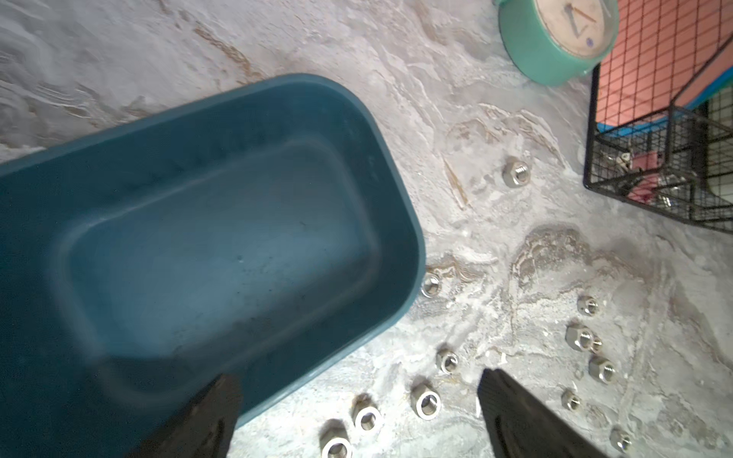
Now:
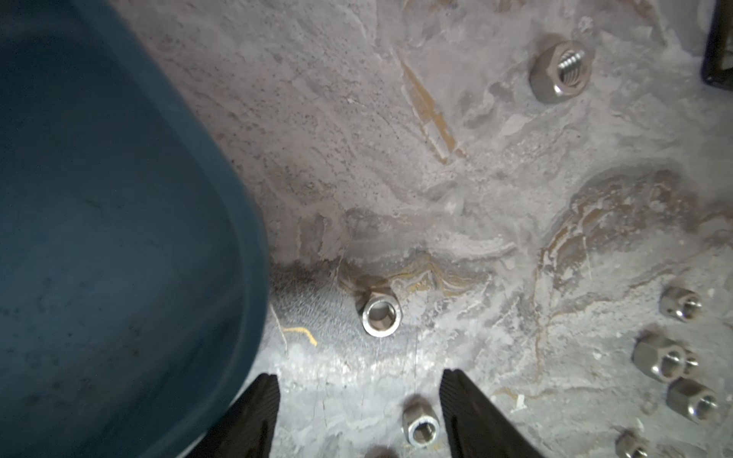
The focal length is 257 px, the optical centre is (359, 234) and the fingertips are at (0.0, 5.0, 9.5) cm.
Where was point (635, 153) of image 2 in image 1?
[555, 218]
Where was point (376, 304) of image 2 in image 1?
[429, 280]
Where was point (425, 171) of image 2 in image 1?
[453, 212]
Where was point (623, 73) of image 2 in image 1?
[546, 178]
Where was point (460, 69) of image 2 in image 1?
[470, 166]
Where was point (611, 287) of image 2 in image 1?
[550, 291]
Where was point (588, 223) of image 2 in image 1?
[534, 251]
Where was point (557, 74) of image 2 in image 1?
[515, 174]
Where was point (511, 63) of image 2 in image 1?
[493, 166]
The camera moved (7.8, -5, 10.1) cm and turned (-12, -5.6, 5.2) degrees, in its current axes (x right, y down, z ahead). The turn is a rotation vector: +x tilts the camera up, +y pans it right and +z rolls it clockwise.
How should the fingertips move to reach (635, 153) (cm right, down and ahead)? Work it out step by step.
Match in image 1: (555, 218)
Lens distortion: small
Without the rotation = (555, 218) rotated by (12, 5.6, -5.2) degrees = (603, 137)
Parallax in x = 603 - 635 = -32 px
Pixels from centre = 603 - 359 = 244 px
Depth = (focal length * move right - pixels from centre * move ahead) / parallax = (257 * 7.8 - 244 * 10.1) / (-32) = (2004.6 - 2464.4) / (-32) = -459.8 / (-32) = 14.4 cm
Right of the camera ~ 15.5 cm
Down from the camera ~ -4.3 cm
From the fingertips = (right, down, depth) - fingertips = (15.5, -4.3, 14.4) - (0.0, 5.0, 9.5) = (15.5, -9.3, 4.9) cm
Would the fingertips close on that exact spot? no
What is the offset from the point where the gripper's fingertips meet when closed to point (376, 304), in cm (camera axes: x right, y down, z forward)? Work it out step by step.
Match in image 1: (429, 280)
Lens distortion: small
Without the rotation = (429, 280) rotated by (12, 5.6, -5.2) degrees = (457, 219)
Parallax in y = 219 - 304 = -85 px
Pixels from centre = 219 - 234 = -15 px
Depth = (focal length * move down - pixels from centre * move ahead) / parallax = (257 * (-5) - (-15) * 10.1) / (-85) = (-1285 - (-151.5)) / (-85) = -1133.5 / (-85) = 13.3 cm
Right of the camera ~ 0.9 cm
Down from the camera ~ 3.4 cm
From the fingertips = (right, down, depth) - fingertips = (0.9, 3.4, 13.3) - (0.0, 5.0, 9.5) = (0.9, -1.6, 3.8) cm
Would the fingertips close on that exact spot? no
